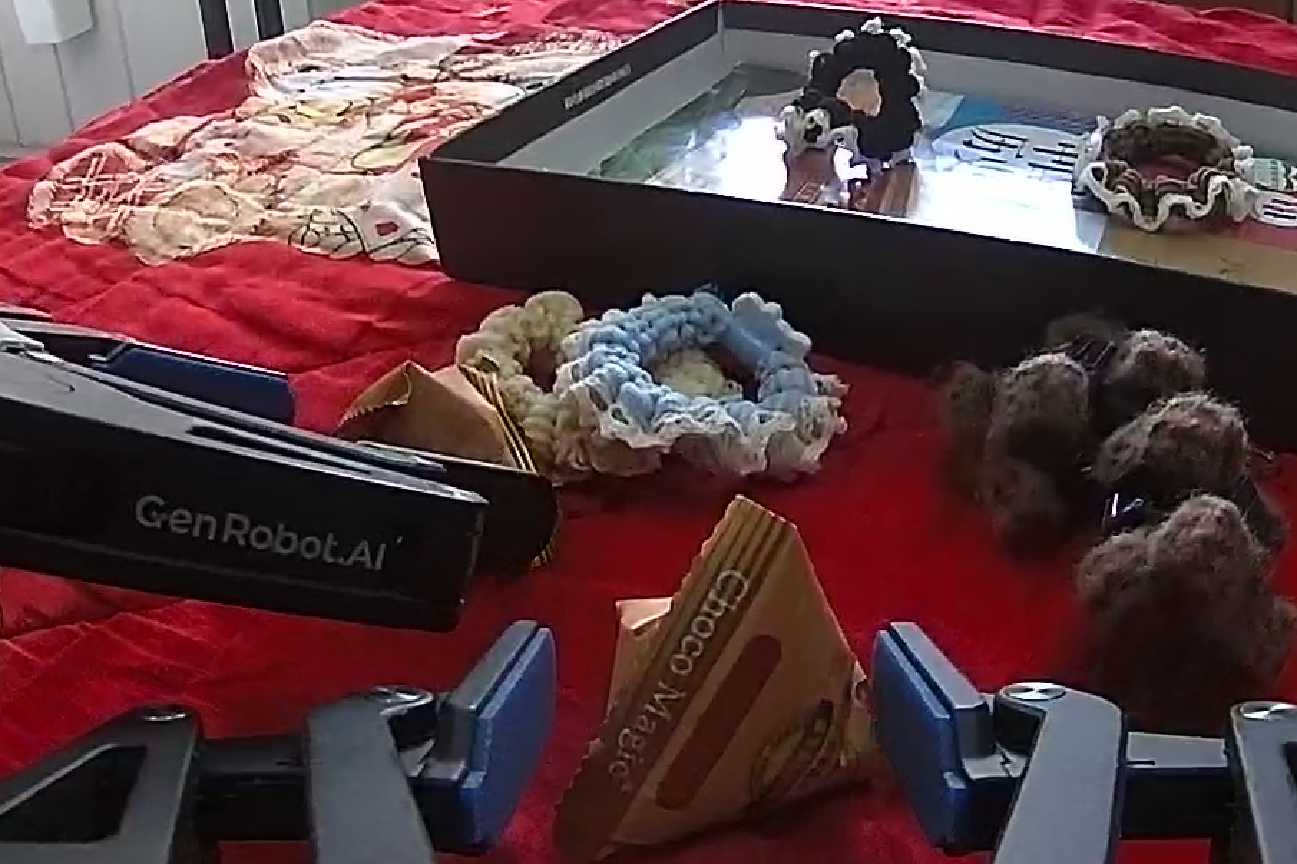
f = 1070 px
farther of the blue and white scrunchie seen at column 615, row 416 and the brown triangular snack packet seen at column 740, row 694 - The blue and white scrunchie
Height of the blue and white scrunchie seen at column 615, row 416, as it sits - 27 millimeters
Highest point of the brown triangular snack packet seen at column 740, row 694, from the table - 50 millimeters
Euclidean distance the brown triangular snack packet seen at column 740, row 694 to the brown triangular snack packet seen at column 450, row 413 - 90 millimeters
